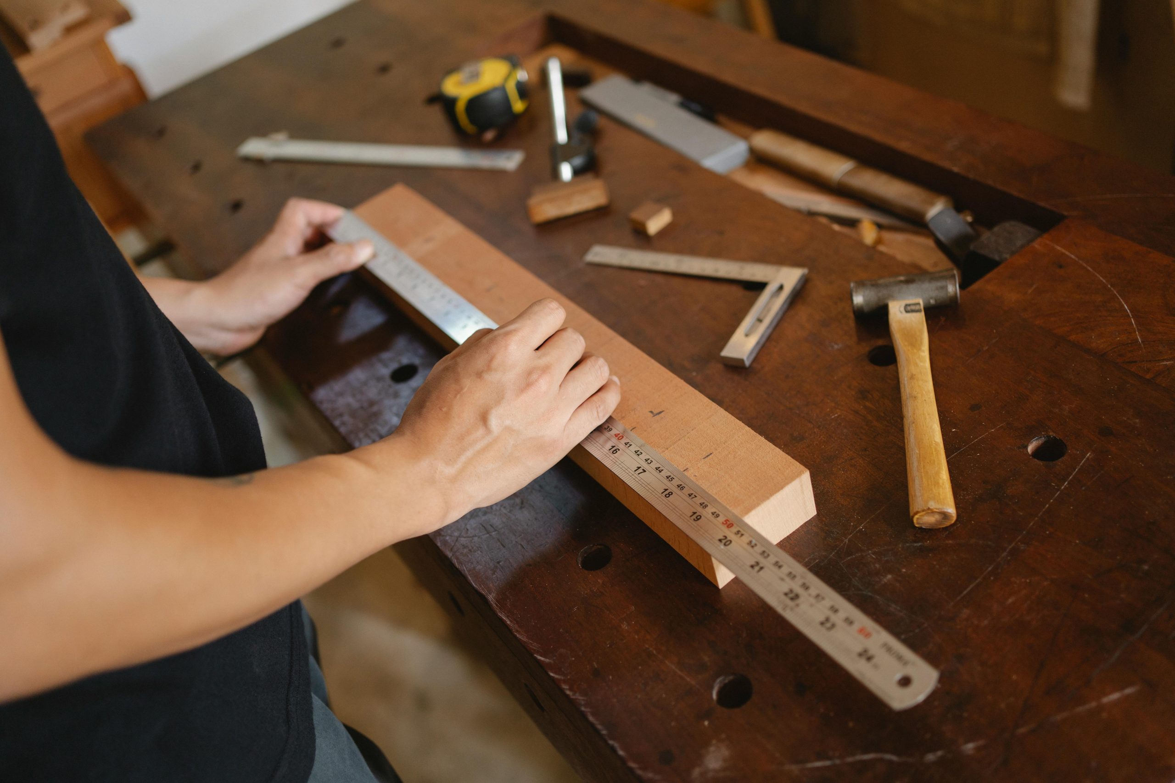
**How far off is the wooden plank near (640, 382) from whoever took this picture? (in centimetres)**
85.1 centimetres

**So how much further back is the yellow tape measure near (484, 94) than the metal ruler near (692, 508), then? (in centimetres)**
45.9 centimetres

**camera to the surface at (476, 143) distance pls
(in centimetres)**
122.6 centimetres

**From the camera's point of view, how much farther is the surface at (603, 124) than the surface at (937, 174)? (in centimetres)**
18.8 centimetres

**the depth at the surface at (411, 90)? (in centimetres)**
136.1 centimetres

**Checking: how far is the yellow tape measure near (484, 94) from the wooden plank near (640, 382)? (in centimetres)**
48.6 centimetres

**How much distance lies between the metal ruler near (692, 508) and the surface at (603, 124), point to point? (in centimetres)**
59.9 centimetres

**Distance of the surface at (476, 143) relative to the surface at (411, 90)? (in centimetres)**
19.0 centimetres

